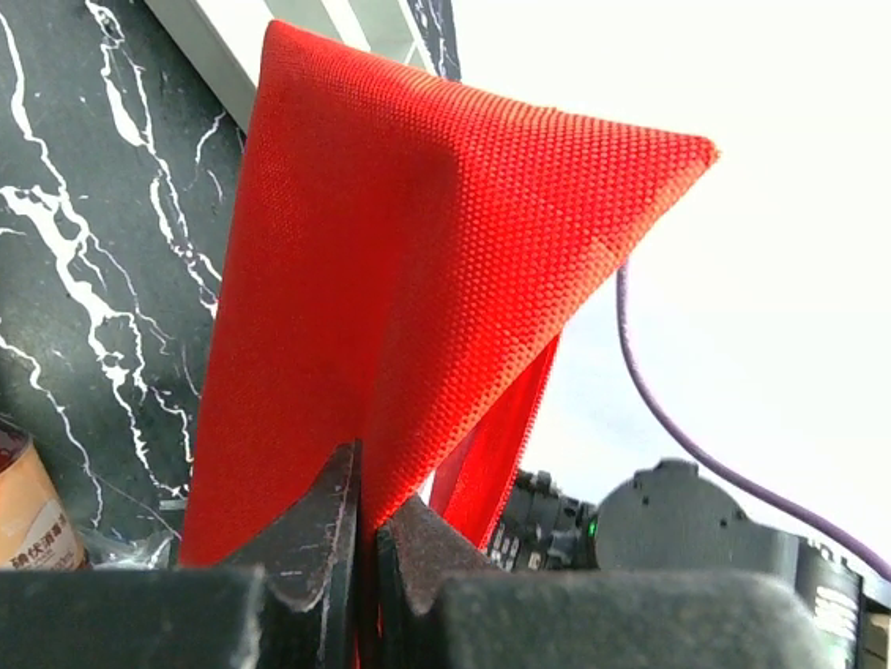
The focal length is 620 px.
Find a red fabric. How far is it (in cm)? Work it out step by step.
Location: (426, 224)
Edge pixels: (370, 535), (491, 94)
Apparent size = √((491 - 370)² + (535 - 94)²) = 457 px
Real size ≈ 7.9 cm
Depth = focal length · real size / apparent size = 620 · 7.9 / 457 = 10.7 cm
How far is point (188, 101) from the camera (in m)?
0.287
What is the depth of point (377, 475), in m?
0.103
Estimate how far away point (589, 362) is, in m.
0.656
